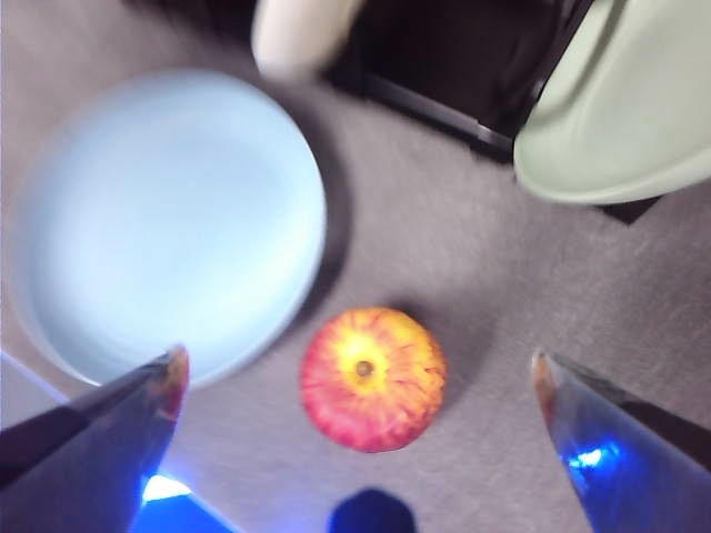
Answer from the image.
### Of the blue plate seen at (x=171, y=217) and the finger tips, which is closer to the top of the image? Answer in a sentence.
The blue plate seen at (x=171, y=217) is nearer the top of the image than the finger tips.

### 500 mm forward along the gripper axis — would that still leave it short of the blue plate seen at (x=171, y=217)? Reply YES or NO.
NO

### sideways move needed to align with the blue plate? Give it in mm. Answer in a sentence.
To line the gripper up with the blue plate, it needs to move 126 mm to the left.

